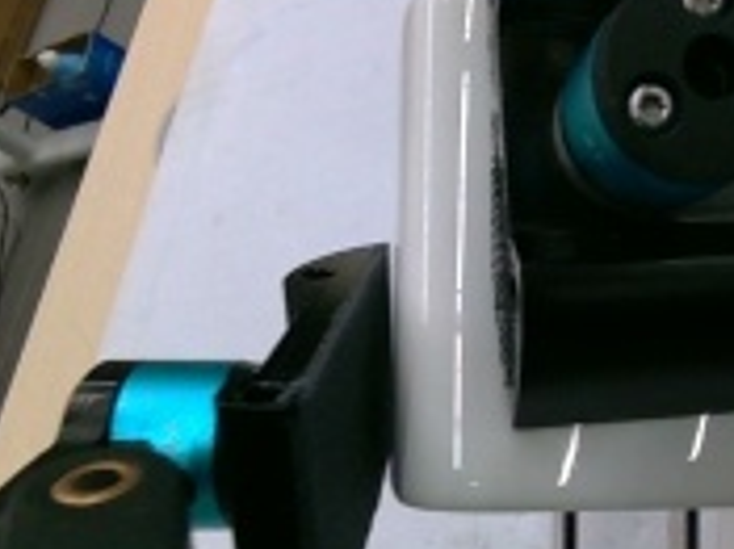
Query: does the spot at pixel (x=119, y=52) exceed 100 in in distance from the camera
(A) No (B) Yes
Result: (A) No
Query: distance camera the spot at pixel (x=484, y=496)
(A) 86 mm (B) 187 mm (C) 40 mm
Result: (A) 86 mm
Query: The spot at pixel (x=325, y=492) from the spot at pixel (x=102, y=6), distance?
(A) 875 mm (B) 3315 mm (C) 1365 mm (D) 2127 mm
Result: (D) 2127 mm
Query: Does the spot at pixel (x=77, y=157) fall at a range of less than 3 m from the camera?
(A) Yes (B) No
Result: (A) Yes
